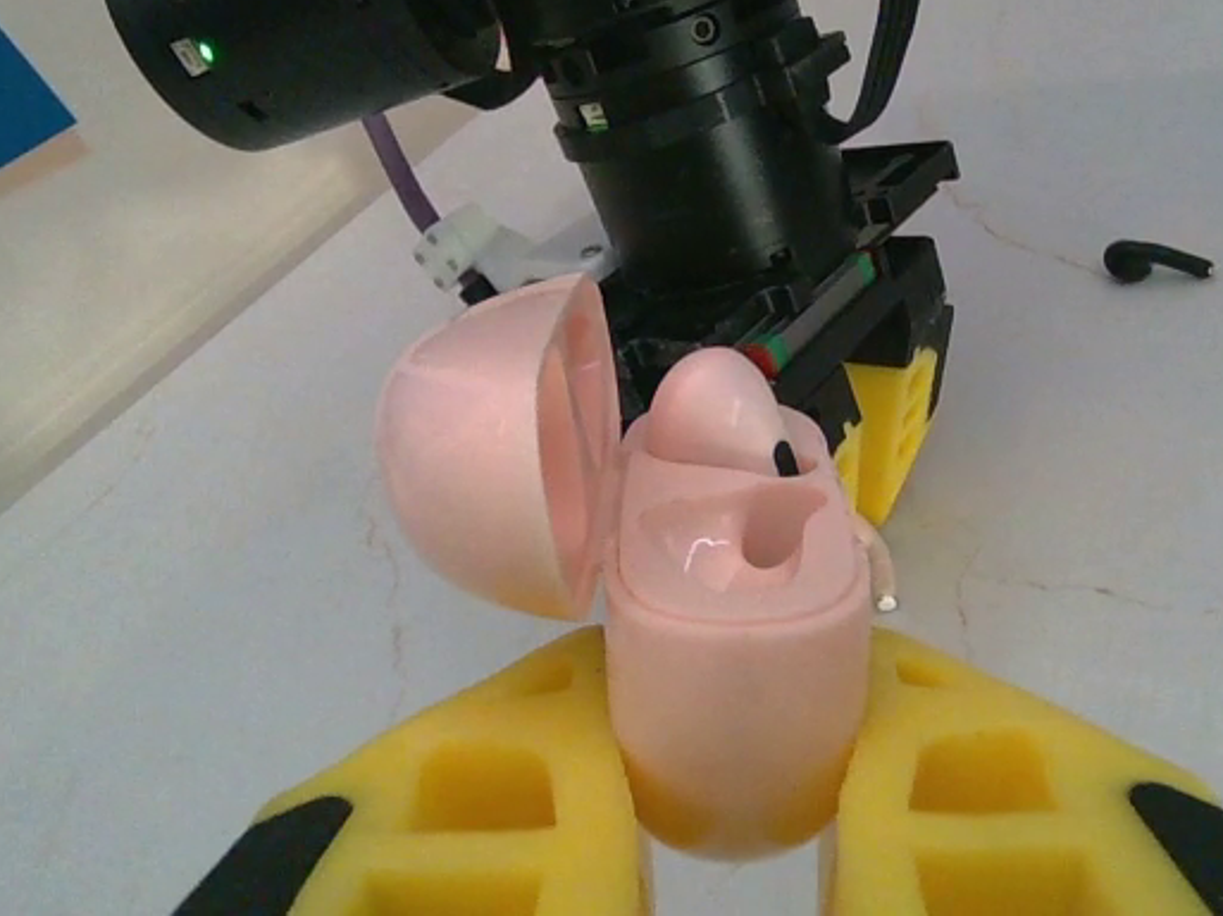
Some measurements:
Suppose the lid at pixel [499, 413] were placed in the black earbud at pixel [1131, 258]'s spot. Would it appear larger in the camera image than it does now?
No.
In a mirrored, selfie-style preview of this shot, which way from the black earbud at pixel [1131, 258] is the lid: left or right?
Right.
Suppose two grippers wait at opposite side edges of the image. Which one, right or left, has the shorter reach to the black earbud at pixel [1131, 258]?
Right.
Which horizontal direction in the image must a gripper holding the lid go to deliver it to the small pink earbud at pixel [716, 416], left or right?
Right.
